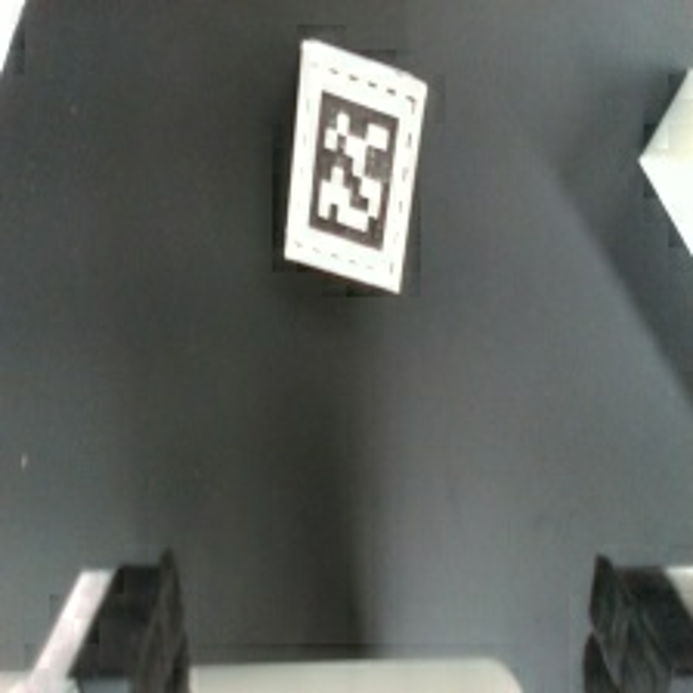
### Determine the physical width of the tagged white block located at (357, 137). (Unit: m) Digits only.
0.030

